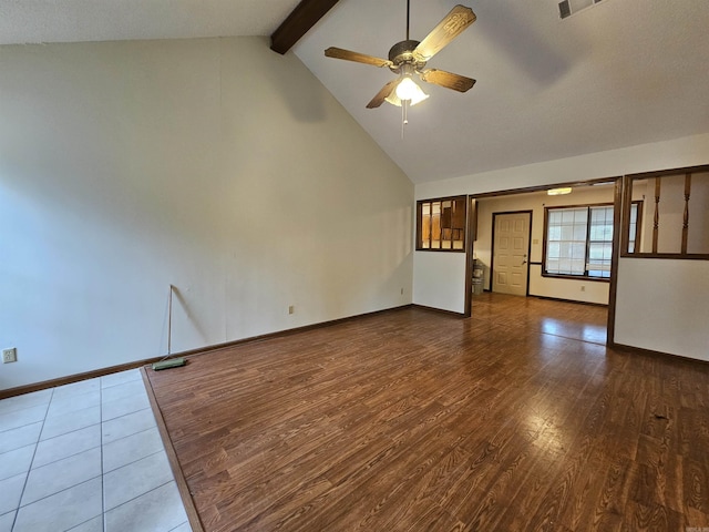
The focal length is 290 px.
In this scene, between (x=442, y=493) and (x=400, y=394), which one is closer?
(x=442, y=493)

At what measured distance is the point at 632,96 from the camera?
2.94 meters

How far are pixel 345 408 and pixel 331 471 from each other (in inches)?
25.5

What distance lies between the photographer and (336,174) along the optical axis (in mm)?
4637

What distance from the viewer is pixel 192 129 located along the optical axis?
331 cm

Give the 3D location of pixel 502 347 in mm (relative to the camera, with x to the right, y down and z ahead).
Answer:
(1881, 1036, 3723)

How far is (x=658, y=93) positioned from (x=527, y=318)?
348cm

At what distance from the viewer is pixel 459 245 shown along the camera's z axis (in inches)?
209

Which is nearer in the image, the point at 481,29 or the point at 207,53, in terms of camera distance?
the point at 481,29

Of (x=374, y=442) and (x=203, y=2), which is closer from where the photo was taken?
(x=374, y=442)

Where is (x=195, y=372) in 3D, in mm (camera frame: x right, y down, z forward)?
(-1635, 1099, 3010)

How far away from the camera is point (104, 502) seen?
154cm

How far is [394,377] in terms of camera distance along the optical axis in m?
2.90

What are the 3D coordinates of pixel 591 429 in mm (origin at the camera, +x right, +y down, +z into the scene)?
(1700, 1174, 2104)

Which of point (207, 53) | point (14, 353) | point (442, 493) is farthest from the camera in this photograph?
point (207, 53)

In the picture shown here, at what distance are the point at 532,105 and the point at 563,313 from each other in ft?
13.1

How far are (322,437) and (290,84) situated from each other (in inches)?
167

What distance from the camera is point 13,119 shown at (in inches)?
97.5

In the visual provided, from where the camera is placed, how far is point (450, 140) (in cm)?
438

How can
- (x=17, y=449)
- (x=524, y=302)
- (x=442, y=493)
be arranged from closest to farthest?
(x=442, y=493), (x=17, y=449), (x=524, y=302)

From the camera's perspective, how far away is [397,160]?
5.40 metres

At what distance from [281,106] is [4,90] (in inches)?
101

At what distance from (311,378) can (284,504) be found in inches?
54.9
